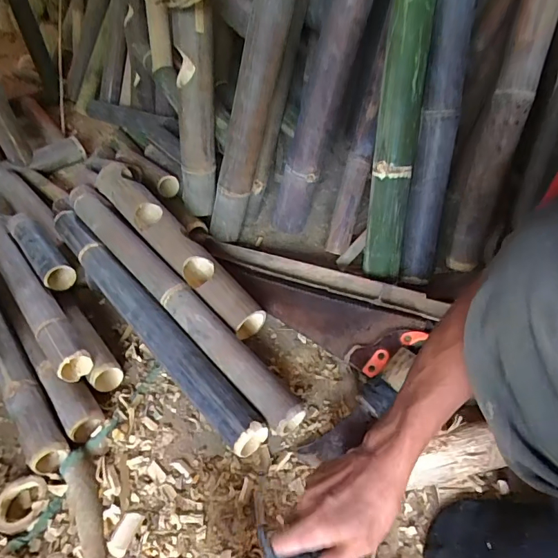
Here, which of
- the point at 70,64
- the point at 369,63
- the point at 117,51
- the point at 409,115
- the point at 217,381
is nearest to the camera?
the point at 217,381

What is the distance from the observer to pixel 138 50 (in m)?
1.278

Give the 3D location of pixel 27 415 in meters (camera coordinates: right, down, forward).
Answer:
(-0.391, 0.212, 0.683)

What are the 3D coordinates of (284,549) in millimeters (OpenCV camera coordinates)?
(6, 261, 425)

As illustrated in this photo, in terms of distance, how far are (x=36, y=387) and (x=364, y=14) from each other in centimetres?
86.5

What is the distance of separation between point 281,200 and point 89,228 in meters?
0.415

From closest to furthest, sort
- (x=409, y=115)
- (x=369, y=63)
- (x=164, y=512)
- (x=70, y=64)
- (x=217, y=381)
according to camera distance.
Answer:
(x=164, y=512) → (x=217, y=381) → (x=409, y=115) → (x=369, y=63) → (x=70, y=64)

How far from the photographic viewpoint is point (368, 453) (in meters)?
0.439

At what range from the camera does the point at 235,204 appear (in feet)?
3.126

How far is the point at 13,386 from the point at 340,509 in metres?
0.585

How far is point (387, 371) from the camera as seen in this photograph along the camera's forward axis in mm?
666

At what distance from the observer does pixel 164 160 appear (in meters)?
1.138

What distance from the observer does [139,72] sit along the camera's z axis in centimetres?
135.1

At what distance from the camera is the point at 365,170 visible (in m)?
0.903

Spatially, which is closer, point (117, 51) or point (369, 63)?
point (369, 63)

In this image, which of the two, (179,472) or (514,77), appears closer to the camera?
(179,472)

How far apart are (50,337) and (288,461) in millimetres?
443

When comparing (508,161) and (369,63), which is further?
(369,63)

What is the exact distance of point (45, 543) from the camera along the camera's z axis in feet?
1.947

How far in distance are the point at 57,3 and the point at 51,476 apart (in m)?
2.471

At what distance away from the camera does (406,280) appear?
0.846 m

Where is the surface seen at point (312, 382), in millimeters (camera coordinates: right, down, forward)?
(57, 174, 743)

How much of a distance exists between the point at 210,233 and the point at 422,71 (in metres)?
0.540
